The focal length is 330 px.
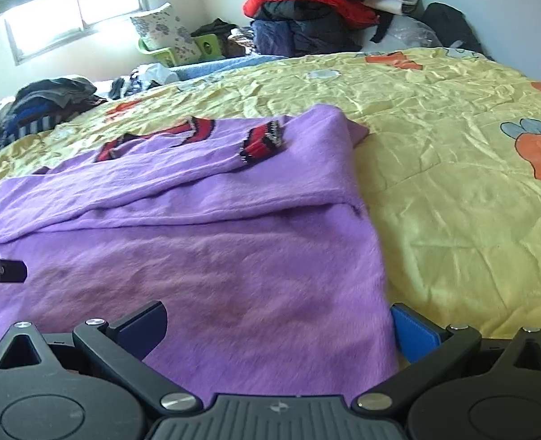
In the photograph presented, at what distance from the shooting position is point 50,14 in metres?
1.61

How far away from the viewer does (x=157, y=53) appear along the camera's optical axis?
6.330 feet

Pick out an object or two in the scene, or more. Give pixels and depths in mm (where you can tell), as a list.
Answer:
- bedspread [484, 195]: 204 mm
- window [66, 20]

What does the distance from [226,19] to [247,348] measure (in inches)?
116.22

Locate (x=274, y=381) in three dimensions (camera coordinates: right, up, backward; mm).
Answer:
(2, -67, -128)

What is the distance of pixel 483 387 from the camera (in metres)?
0.05

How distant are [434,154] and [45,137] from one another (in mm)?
850

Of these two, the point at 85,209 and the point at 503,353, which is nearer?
the point at 503,353

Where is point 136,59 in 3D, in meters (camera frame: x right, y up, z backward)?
(-1.020, 1.222, -2.188)

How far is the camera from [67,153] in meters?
0.50

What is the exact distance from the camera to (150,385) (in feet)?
0.20

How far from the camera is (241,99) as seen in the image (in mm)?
512

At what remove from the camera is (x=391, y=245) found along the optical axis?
7.22 inches

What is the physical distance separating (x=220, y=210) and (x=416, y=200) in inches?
5.39

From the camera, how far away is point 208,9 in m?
2.52

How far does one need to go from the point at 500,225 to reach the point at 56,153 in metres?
0.67

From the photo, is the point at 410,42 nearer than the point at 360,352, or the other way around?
the point at 360,352

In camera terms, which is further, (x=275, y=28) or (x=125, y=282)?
(x=275, y=28)
